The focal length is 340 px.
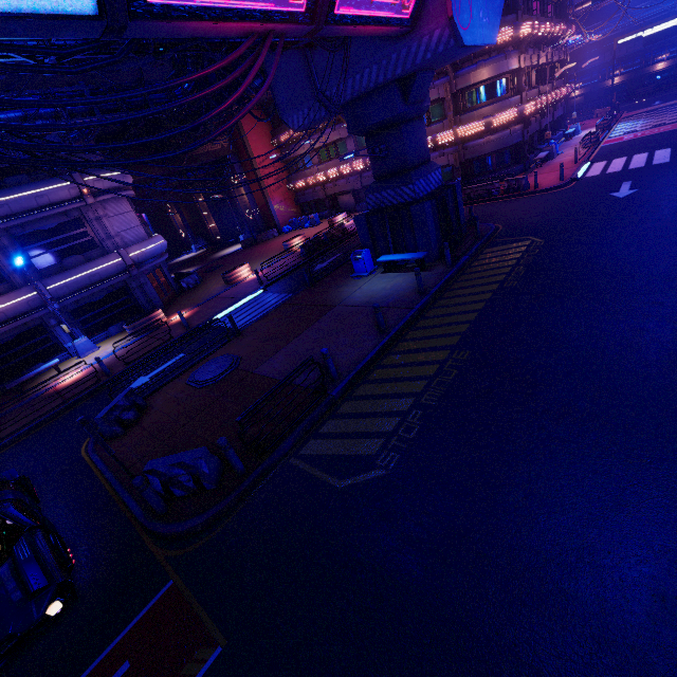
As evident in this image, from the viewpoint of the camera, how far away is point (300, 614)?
5172mm

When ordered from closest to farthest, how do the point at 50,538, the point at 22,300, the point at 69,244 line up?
the point at 50,538 → the point at 22,300 → the point at 69,244

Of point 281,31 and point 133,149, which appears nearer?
point 281,31

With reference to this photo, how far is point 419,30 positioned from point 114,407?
1601 cm

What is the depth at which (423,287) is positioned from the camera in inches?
544

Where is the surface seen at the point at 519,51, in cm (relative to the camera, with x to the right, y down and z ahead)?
(1294, -2048, 2414)

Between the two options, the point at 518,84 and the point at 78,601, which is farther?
the point at 518,84

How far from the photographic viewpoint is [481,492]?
5.93 meters

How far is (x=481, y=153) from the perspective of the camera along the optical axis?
85.8 ft

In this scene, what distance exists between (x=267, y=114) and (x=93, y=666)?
42787mm

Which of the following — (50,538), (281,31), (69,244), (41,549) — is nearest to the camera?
(41,549)

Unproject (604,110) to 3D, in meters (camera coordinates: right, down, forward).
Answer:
(32.10, -27.51, 40.84)

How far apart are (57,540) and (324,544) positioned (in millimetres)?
5546

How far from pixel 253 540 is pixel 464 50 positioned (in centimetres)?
1675

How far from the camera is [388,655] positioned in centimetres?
444

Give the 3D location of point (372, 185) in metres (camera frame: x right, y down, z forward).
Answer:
(1.68, -7.45, 16.50)

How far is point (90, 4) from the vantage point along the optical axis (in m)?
5.04

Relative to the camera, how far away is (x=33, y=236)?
19.5m

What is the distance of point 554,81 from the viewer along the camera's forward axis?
31.3 m

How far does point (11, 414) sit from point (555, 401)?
71.6 feet

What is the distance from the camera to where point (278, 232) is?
3894 centimetres

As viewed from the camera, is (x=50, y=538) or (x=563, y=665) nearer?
(x=563, y=665)

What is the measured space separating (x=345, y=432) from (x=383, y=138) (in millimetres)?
13328
